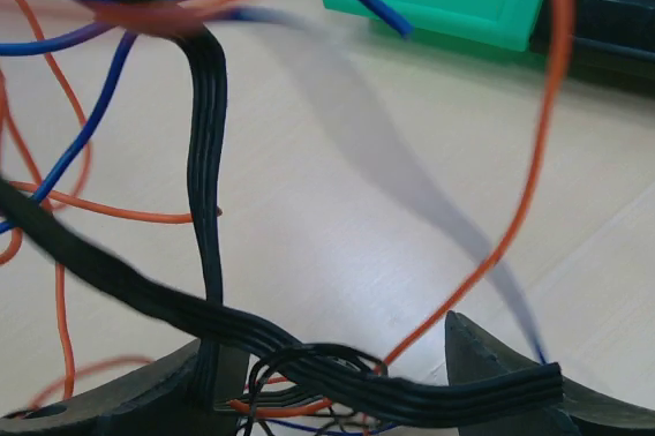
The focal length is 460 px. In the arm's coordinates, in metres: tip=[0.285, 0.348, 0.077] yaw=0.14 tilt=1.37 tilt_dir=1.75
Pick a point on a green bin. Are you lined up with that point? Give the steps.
Green bin: at (452, 13)
Where the gripper would land, going straight down: (372, 364)
Error right in the picture ≈ 0.051 m
Error up in the picture ≈ 0.167 m
Picture right, in the arm's axes = (cos(yaw), sin(yaw)) = (cos(0.14), sin(0.14)) = (0.990, 0.140)
Picture up, in the arm's axes = (-sin(yaw), cos(yaw)) = (-0.140, 0.990)
Move = error right × picture right + error up × picture up = 0.051 × (0.990, 0.140) + 0.167 × (-0.140, 0.990) = (0.027, 0.172) m
Goal = tip + move = (0.285, 0.348) + (0.027, 0.172) = (0.312, 0.520) m
Length of the move = √(0.027² + 0.172²) = 0.174 m
Lined up (within 0.02 m)? 0.174 ≥ 0.02, so no
